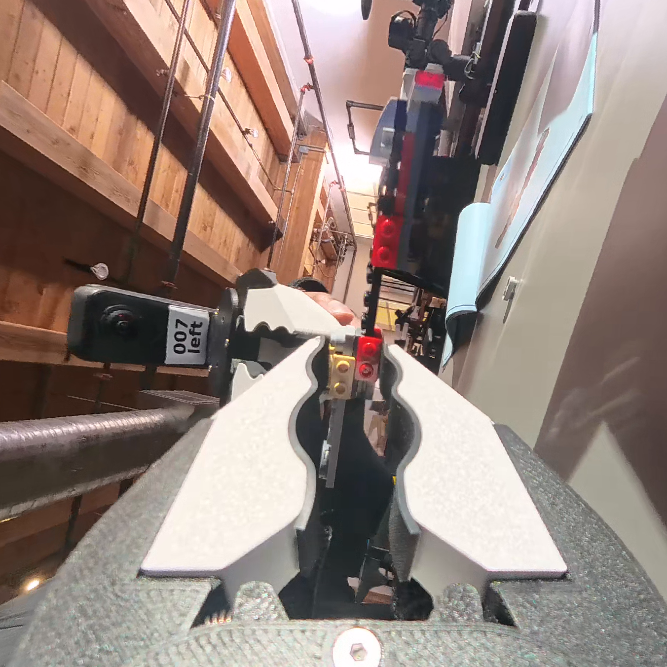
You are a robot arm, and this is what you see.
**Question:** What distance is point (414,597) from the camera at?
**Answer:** 22.6 cm

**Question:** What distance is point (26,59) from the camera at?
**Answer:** 276.4 cm

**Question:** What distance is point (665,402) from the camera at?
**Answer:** 9.1 cm

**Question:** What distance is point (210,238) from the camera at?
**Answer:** 508.3 cm

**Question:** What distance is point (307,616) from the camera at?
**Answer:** 22.8 cm

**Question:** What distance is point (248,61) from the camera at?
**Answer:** 501.8 cm

